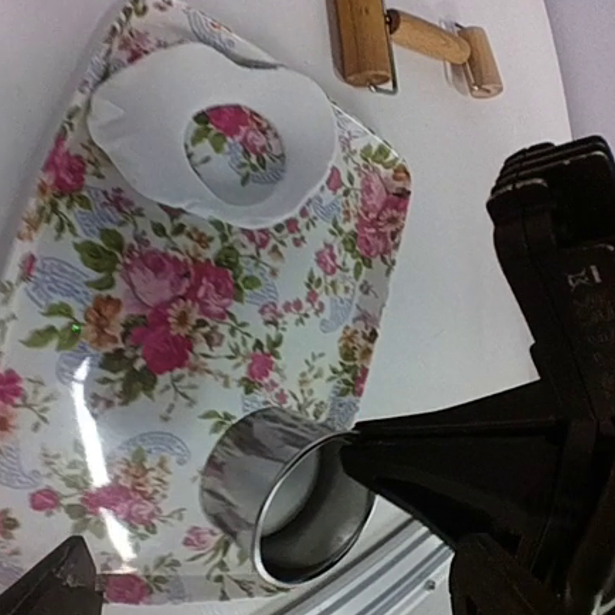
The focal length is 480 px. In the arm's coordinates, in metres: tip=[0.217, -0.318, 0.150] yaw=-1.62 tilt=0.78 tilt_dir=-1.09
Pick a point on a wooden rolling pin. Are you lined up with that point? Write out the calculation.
Wooden rolling pin: at (362, 30)
Spot straight below the gripper: (78, 414)
Gap right in the picture ≈ 0.159 m
Gap up in the picture ≈ 0.219 m
Picture right, in the arm's axes = (cos(yaw), sin(yaw)) = (cos(-1.62), sin(-1.62)) = (-0.049, -0.999)
Picture up, in the arm's axes = (-sin(yaw), cos(yaw)) = (0.999, -0.049)
Move = gap right * picture right + gap up * picture up = 0.159 * (-0.049, -0.999) + 0.219 * (0.999, -0.049) = (0.211, -0.170) m
New position = tip + move = (0.217, -0.318) + (0.211, -0.170) = (0.428, -0.488) m
Length of the move = sqrt(0.211^2 + (-0.170)^2) = 0.271 m
Lined up (within 0.02 m)? 0.271 >= 0.02, so no
